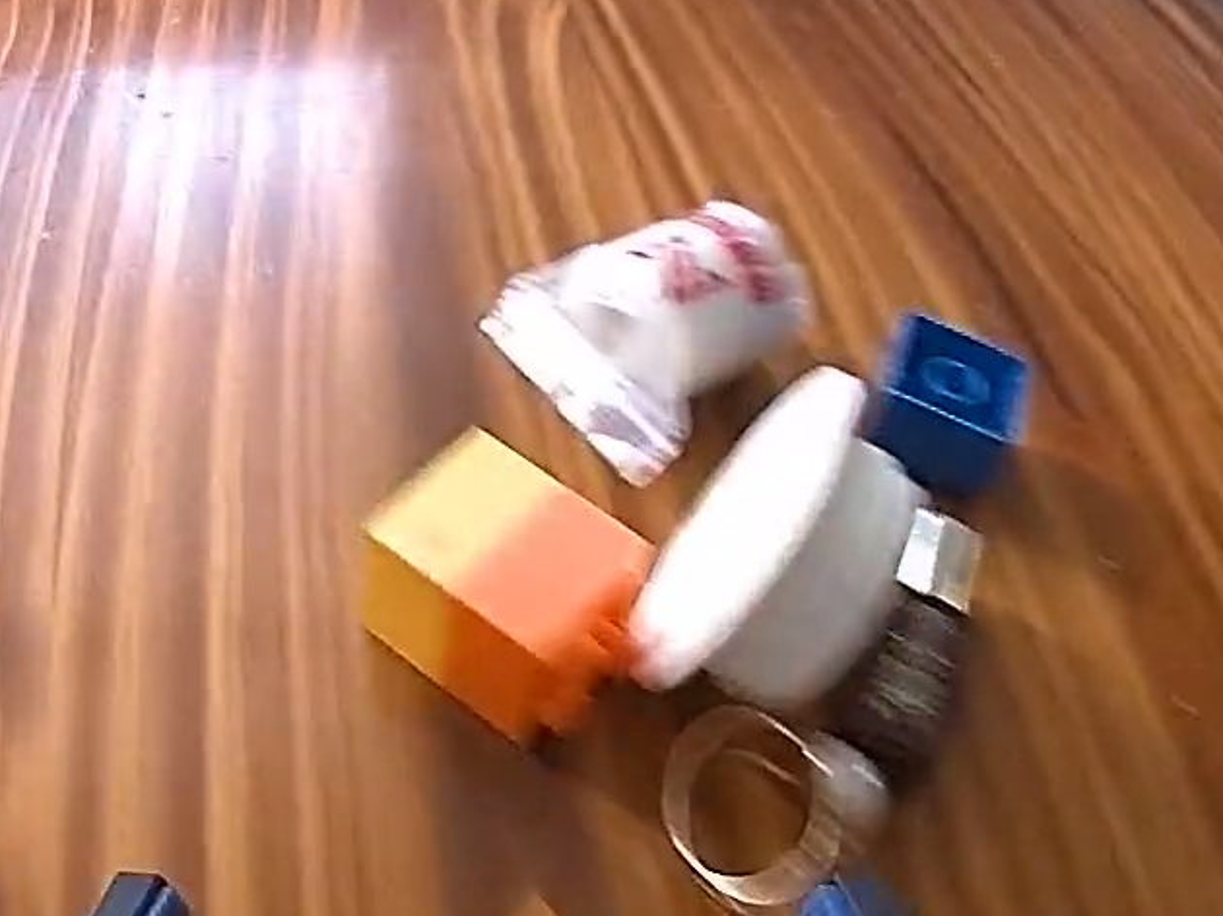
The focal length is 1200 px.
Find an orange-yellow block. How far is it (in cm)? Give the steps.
Pixel: (494, 587)
Endpoints: (387, 498), (618, 672)
Apparent size = √((618 − 387)² + (672 − 498)²) = 289 px
True size ≈ 5.0 cm
Distance = focal length × true size ÷ apparent size = 1200 × 5.0 ÷ 289 = 20.8 cm
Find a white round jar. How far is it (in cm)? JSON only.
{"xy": [775, 554], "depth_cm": 18.2}
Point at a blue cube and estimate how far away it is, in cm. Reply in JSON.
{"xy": [954, 400], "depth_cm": 25.2}
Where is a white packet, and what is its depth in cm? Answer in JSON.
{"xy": [647, 319], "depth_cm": 23.8}
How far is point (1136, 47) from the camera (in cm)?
43.0
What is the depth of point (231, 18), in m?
0.353
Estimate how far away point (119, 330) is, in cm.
26.7
